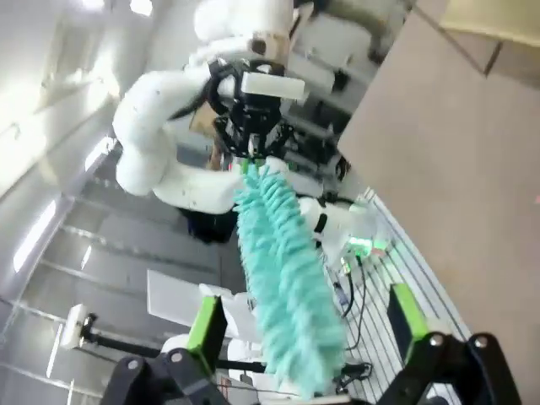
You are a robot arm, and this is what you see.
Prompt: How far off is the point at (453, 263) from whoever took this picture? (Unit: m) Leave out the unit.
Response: 0.45

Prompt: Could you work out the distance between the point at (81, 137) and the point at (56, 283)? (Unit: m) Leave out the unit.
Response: 1.73

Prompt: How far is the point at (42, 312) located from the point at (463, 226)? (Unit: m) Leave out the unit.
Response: 2.76

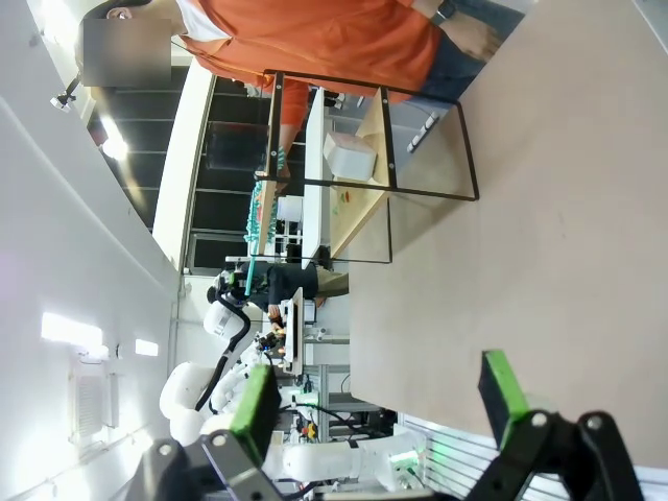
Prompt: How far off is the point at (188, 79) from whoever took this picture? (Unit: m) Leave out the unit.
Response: 5.06

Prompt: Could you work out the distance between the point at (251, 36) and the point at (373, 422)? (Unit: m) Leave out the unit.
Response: 2.44

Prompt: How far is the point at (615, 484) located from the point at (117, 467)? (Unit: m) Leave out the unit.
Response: 4.51

